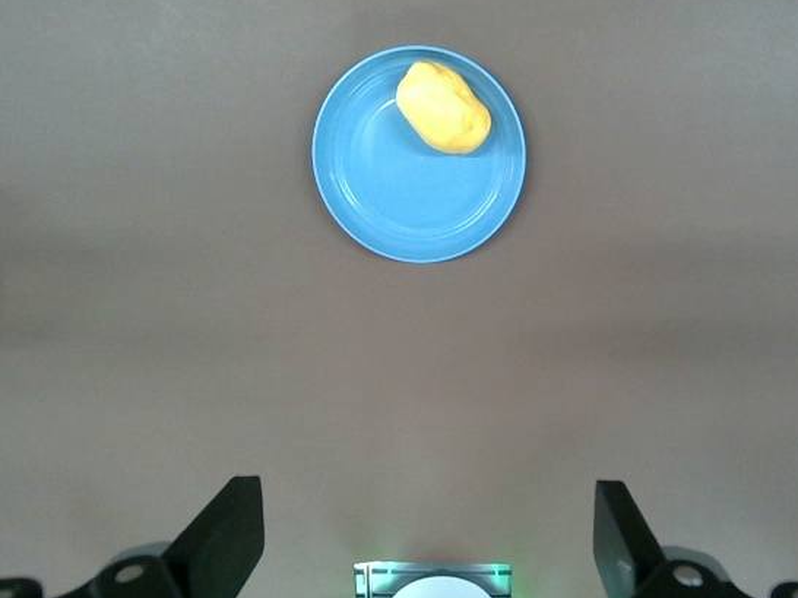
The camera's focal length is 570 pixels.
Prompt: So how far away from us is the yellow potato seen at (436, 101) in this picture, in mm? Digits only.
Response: 483

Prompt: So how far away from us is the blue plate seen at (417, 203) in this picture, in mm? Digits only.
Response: 557

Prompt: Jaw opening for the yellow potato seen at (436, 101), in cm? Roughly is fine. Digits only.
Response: 6

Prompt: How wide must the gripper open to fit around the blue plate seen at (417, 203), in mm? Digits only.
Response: 199

